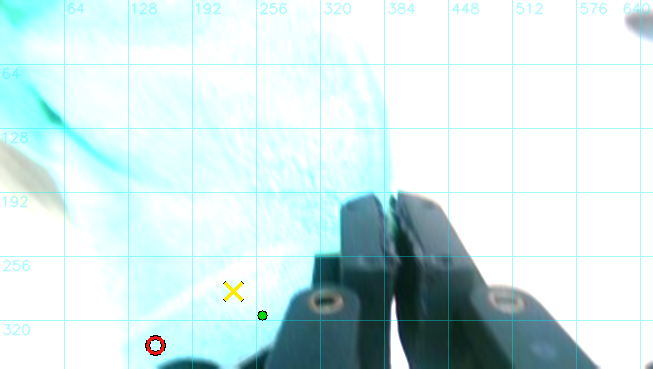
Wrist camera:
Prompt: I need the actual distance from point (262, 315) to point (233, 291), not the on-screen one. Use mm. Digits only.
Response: 16

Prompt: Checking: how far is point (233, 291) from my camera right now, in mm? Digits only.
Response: 171

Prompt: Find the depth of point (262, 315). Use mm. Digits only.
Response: 162

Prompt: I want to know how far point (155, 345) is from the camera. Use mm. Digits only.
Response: 171

